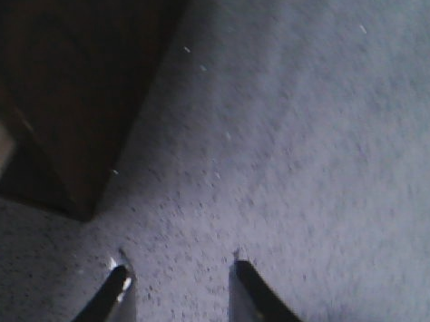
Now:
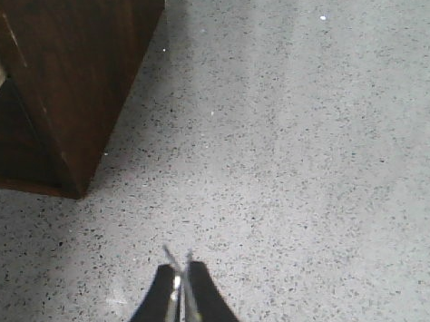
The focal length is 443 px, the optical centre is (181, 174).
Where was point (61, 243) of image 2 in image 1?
[65, 268]
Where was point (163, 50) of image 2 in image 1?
[186, 49]
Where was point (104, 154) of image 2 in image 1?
[113, 172]
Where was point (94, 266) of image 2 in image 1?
hidden
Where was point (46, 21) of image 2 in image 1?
[60, 86]
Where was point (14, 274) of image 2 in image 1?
[19, 297]
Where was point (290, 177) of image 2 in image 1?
[299, 222]
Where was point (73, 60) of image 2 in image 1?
[87, 106]
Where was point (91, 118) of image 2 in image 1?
[102, 147]
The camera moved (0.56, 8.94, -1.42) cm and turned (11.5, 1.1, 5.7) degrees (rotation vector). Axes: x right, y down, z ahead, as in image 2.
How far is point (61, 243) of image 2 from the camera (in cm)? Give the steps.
Match in image 1: (65, 268)
Lens distortion: small
Without the rotation = (65, 268) rotated by (-11.5, -1.1, -5.7) degrees = (63, 380)
Parallax in y = 380 - 243 = 137 px
Pixels from centre = 380 - 174 = 206 px
Depth = (focal length * move down - pixels from centre * move ahead) / parallax = (443 * 8.94 - 206 * (-1.42)) / 137 = (3960.42 - (-292.52)) / 137 = 4252.94 / 137 = 31.0 cm
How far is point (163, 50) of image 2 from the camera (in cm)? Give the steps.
Match in image 1: (186, 49)
Lens distortion: small
Without the rotation = (186, 49) rotated by (-11.5, -1.1, -5.7) degrees = (170, 141)
Parallax in y = 141 - 50 = 91 px
Pixels from centre = 141 - 174 = -33 px
Depth = (focal length * move down - pixels from centre * move ahead) / parallax = (443 * 8.94 - (-33) * (-1.42)) / 91 = (3960.42 - 46.86) / 91 = 3913.56 / 91 = 43.0 cm
